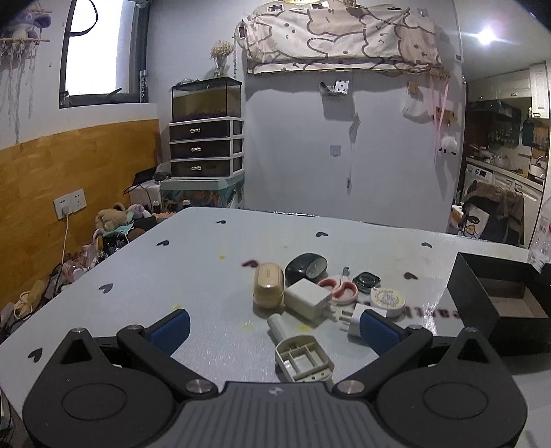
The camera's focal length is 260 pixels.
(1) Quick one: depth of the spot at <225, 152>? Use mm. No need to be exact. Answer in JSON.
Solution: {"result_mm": 1064}
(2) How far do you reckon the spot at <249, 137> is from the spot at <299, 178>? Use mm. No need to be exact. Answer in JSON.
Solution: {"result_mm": 332}
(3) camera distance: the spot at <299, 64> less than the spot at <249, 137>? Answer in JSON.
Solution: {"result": true}
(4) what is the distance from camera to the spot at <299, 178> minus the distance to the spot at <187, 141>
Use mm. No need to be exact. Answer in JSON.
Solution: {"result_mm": 185}
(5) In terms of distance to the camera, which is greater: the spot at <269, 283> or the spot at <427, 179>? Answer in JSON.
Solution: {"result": "spot at <427, 179>"}
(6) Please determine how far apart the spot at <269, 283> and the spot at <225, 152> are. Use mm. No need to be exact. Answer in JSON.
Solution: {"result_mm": 900}
